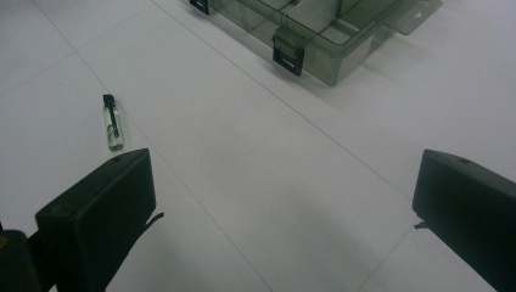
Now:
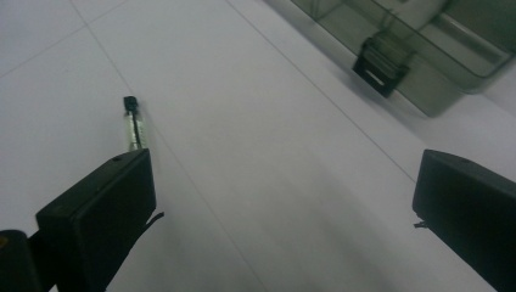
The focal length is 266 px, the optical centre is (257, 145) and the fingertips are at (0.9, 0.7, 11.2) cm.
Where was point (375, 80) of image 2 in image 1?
[289, 65]
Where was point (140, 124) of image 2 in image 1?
[117, 114]
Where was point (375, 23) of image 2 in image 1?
[277, 23]
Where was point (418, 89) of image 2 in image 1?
[315, 65]
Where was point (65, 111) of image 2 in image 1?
[57, 113]
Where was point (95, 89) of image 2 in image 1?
[82, 95]
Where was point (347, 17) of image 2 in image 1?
[267, 25]
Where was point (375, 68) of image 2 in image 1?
[285, 55]
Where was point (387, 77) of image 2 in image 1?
[292, 58]
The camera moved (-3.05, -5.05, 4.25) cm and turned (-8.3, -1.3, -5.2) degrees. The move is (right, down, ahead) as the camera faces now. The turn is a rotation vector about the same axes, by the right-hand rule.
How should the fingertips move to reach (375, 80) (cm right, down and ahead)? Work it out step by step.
Match in image 1: (289, 65)
Lens distortion: small
Without the rotation = (289, 65) rotated by (8.3, 1.3, 5.2) degrees = (306, 24)
Parallax in x = 306 − 375 = -69 px
Pixels from centre = 306 − 257 = 49 px
Depth = (focal length × move right − pixels from centre × move ahead) ÷ parallax = (266 × (-3.05) − 49 × 4.25) ÷ (-69) = (-811.3 − 208.25) ÷ (-69) = -1019.55 ÷ (-69) = 14.8 cm
Right of the camera = (x − centre x) × depth ÷ focal length = (375 − 257) × 14.8 ÷ 266 = 6.6 cm
Down from the camera = (y − centre y) × depth ÷ focal length = (80 − 145) × 14.8 ÷ 266 = -3.6 cm
Offset = (right, down, depth) − fingertips = (6.6, -3.6, 14.8) − (0.9, 0.7, 11.2) = (5.7, -4.3, 3.6) cm
Would the fingertips close on that exact spot? no
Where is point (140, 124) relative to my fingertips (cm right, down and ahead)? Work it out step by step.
Match in image 1: (117, 114)
Lens distortion: small
Without the rotation = (117, 114) rotated by (8.3, 1.3, 5.2) degrees = (126, 62)
Parallax in y = 62 − 124 = -62 px
Pixels from centre = 62 − 145 = -83 px
Depth = (focal length × move down − pixels from centre × move ahead) ÷ parallax = (266 × (-5.05) − (-83) × 4.25) ÷ (-62) = (-1343.3 − (-352.75)) ÷ (-62) = -990.55 ÷ (-62) = 16.0 cm
Right of the camera = (x − centre x) × depth ÷ focal length = (140 − 257) × 16.0 ÷ 266 = -7.0 cm
Down from the camera = (y − centre y) × depth ÷ focal length = (124 − 145) × 16.0 ÷ 266 = -1.3 cm
Offset = (right, down, depth) − fingertips = (-7.0, -1.3, 16.0) − (0.9, 0.7, 11.2) = (-7.9, -2.0, 4.8) cm
Would the fingertips close on that exact spot? no
